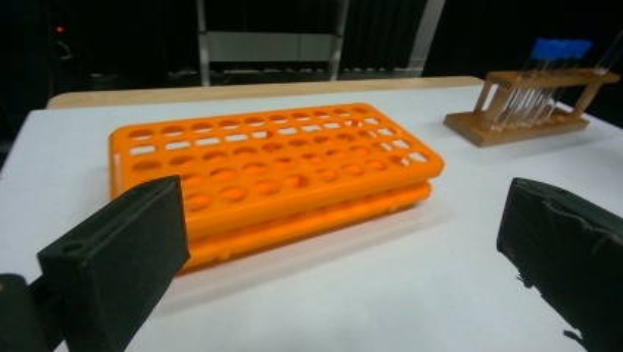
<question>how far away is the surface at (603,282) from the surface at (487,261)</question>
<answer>approximately 20.7 centimetres</answer>
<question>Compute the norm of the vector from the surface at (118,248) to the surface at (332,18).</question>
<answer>approximately 239.6 centimetres</answer>
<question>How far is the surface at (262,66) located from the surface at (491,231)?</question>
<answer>approximately 217.6 centimetres</answer>
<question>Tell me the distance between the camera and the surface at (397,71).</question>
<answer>approximately 273.0 centimetres</answer>
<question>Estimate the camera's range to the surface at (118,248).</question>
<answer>approximately 6.2 centimetres</answer>
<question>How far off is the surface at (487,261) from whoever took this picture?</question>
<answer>approximately 24.5 centimetres</answer>
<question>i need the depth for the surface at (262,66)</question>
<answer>approximately 223.0 centimetres</answer>
